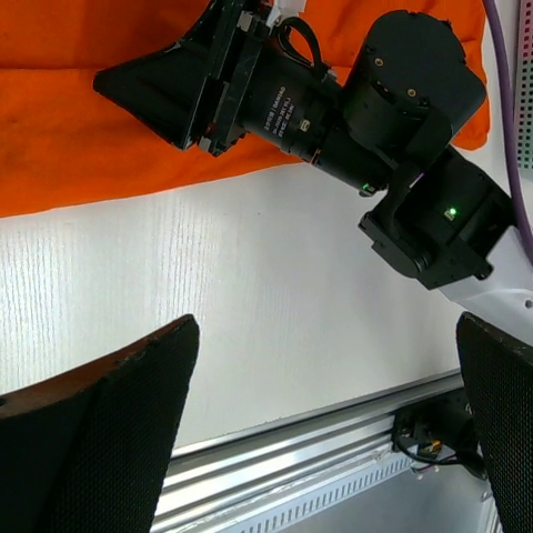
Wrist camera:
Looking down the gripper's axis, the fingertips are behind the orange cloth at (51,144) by 17.2 centimeters.
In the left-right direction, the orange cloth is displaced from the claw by 19.0 centimeters to the left.
